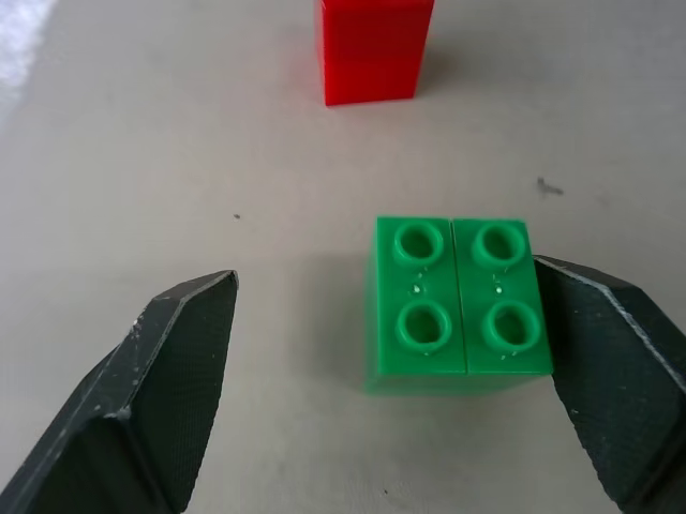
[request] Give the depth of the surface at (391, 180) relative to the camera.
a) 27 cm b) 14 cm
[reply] b)
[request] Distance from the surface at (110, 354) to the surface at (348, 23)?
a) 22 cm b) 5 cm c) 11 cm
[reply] c)
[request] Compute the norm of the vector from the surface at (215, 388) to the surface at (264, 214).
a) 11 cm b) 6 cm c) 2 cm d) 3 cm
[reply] b)
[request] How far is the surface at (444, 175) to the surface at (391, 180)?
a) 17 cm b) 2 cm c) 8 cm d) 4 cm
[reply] b)
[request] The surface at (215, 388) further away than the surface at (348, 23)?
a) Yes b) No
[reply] b)
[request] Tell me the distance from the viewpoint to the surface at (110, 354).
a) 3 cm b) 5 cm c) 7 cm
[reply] c)
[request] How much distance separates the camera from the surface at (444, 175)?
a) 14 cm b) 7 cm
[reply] a)
